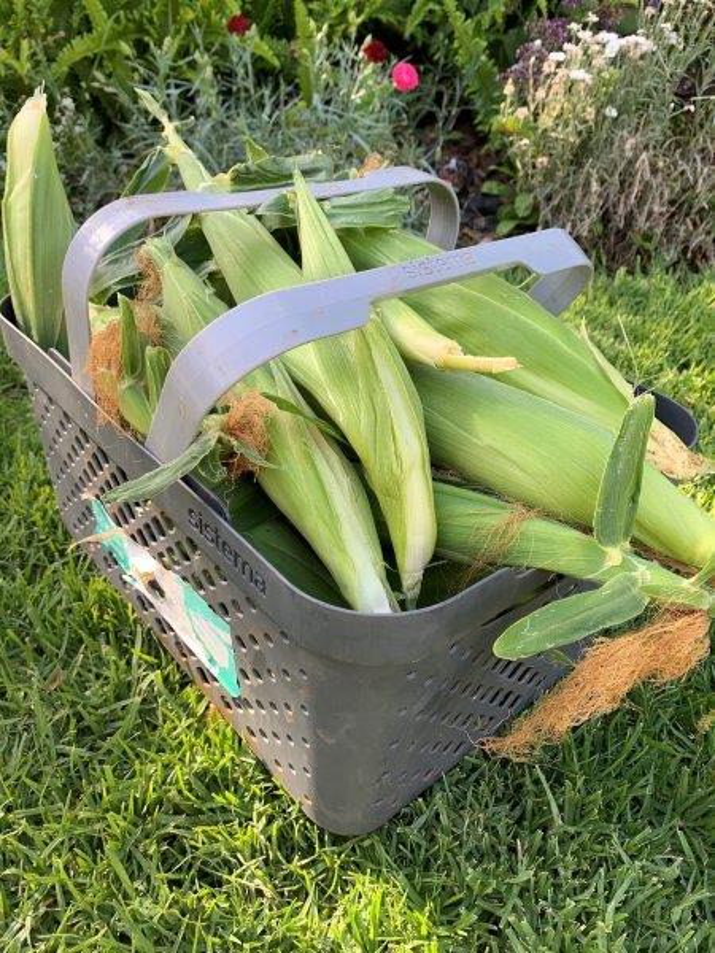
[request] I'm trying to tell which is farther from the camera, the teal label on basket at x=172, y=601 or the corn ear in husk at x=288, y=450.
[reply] I think the teal label on basket.
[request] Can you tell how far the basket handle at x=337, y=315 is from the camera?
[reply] Depth: 72.5 centimetres.
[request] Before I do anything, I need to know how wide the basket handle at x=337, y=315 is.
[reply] 2.6 centimetres or so.
